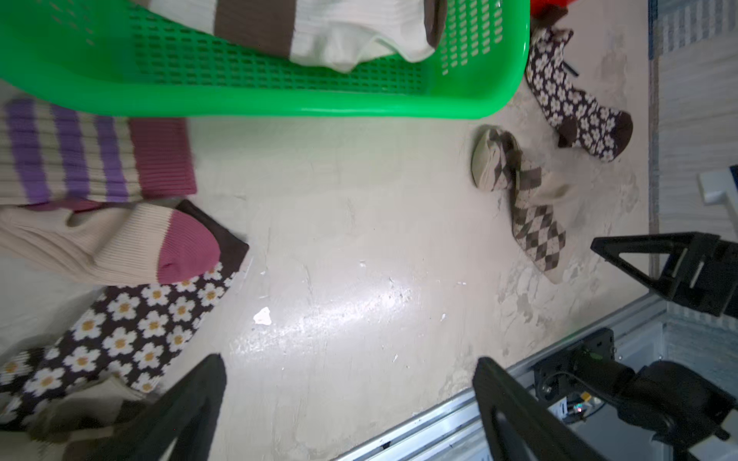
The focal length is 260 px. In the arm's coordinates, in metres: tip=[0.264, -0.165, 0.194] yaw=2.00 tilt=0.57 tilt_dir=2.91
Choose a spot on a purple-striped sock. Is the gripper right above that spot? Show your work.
Purple-striped sock: at (71, 156)
Spot straight below the gripper: (293, 272)
Error right in the picture ≈ -0.158 m
Error up in the picture ≈ 0.094 m
Picture right, in the arm's axes = (cos(yaw), sin(yaw)) = (cos(2.00), sin(2.00)) = (-0.416, 0.909)
Picture up, in the arm's axes = (-sin(yaw), cos(yaw)) = (-0.909, -0.416)
Move = error right × picture right + error up × picture up = -0.158 × (-0.416, 0.909) + 0.094 × (-0.909, -0.416) = (-0.020, -0.183) m
Target = tip + move = (0.264, -0.165) + (-0.020, -0.183) = (0.244, -0.348) m
Distance to move = √((-0.020)² + (-0.183)²) = 0.184 m
Lined up (within 0.02 m)? 0.184 ≥ 0.02, so no
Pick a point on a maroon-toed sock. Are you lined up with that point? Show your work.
Maroon-toed sock: at (120, 243)
Spot straight below the gripper: (293, 272)
Error right in the picture ≈ -0.128 m
Error up in the picture ≈ 0.035 m
Picture right, in the arm's axes = (cos(yaw), sin(yaw)) = (cos(2.00), sin(2.00)) = (-0.416, 0.909)
Picture up, in the arm's axes = (-sin(yaw), cos(yaw)) = (-0.909, -0.416)
Move = error right × picture right + error up × picture up = -0.128 × (-0.416, 0.909) + 0.035 × (-0.909, -0.416) = (0.021, -0.131) m
Target = tip + move = (0.264, -0.165) + (0.021, -0.131) = (0.285, -0.296) m
Distance to move = √(0.021² + (-0.131)²) = 0.133 m
Lined up (within 0.02 m)? 0.133 ≥ 0.02, so no
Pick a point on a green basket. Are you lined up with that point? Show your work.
Green basket: at (319, 107)
Spot straight below the gripper: (293, 272)
Error right in the picture ≈ 0.004 m
Error up in the picture ≈ 0.118 m
Picture right, in the arm's axes = (cos(yaw), sin(yaw)) = (cos(2.00), sin(2.00)) = (-0.416, 0.909)
Picture up, in the arm's axes = (-sin(yaw), cos(yaw)) = (-0.909, -0.416)
Move = error right × picture right + error up × picture up = 0.004 × (-0.416, 0.909) + 0.118 × (-0.909, -0.416) = (-0.109, -0.045) m
Target = tip + move = (0.264, -0.165) + (-0.109, -0.045) = (0.155, -0.210) m
Distance to move = √((-0.109)² + (-0.045)²) = 0.118 m
Lined up (within 0.02 m)? 0.118 ≥ 0.02, so no
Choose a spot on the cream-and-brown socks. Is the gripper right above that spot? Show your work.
Cream-and-brown socks: at (319, 35)
Spot straight below the gripper: (293, 272)
Error right in the picture ≈ 0.022 m
Error up in the picture ≈ 0.206 m
Picture right, in the arm's axes = (cos(yaw), sin(yaw)) = (cos(2.00), sin(2.00)) = (-0.416, 0.909)
Picture up, in the arm's axes = (-sin(yaw), cos(yaw)) = (-0.909, -0.416)
Move = error right × picture right + error up × picture up = 0.022 × (-0.416, 0.909) + 0.206 × (-0.909, -0.416) = (-0.196, -0.066) m
Target = tip + move = (0.264, -0.165) + (-0.196, -0.066) = (0.068, -0.231) m
Distance to move = √((-0.196)² + (-0.066)²) = 0.207 m
Lined up (within 0.02 m)? 0.207 ≥ 0.02, so no
